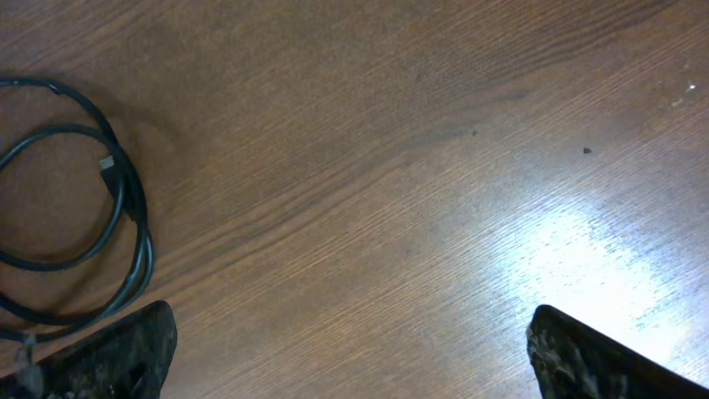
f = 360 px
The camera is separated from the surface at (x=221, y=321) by 0.26 m.
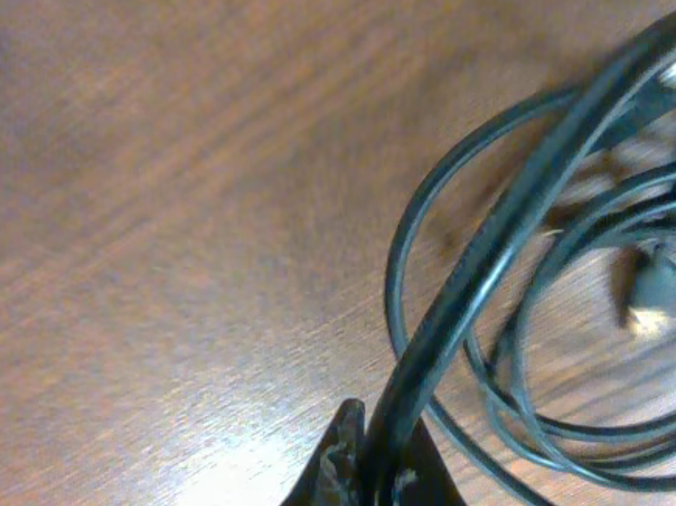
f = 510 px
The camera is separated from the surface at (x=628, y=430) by 0.19 m.
